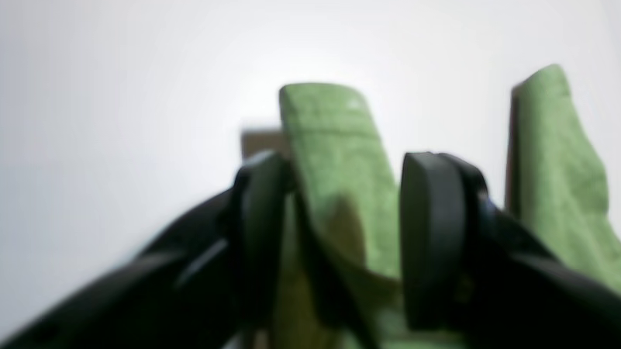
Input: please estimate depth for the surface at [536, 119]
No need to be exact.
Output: 18 cm
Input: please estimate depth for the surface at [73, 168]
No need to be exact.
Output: 13 cm
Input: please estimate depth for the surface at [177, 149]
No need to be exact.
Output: 14 cm
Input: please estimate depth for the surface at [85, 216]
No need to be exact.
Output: 12 cm
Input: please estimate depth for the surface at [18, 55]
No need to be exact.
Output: 13 cm
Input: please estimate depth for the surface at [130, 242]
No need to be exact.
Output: 13 cm
